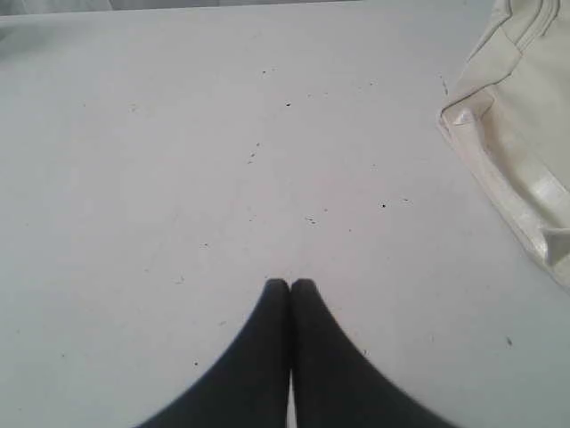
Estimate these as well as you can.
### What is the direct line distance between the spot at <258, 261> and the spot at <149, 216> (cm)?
10.3cm

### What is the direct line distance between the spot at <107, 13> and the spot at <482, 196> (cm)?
63.7cm

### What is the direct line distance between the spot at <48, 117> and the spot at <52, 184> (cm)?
12.1cm

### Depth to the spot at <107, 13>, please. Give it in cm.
70.1cm

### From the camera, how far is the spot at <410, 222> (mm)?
315mm

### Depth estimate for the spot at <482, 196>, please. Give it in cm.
32.6cm

